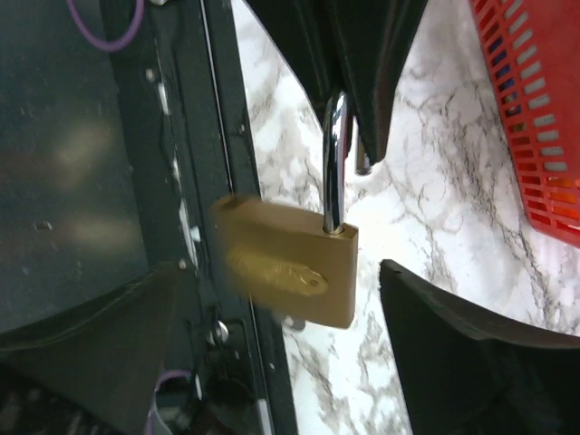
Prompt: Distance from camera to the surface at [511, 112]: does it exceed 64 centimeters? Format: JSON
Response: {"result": false}

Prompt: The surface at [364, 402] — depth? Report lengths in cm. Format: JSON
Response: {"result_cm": 45.3}

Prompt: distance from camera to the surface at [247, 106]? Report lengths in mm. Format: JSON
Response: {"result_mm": 437}

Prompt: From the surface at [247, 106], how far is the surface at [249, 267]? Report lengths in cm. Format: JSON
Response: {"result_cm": 33.7}

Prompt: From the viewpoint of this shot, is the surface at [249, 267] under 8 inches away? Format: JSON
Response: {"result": true}

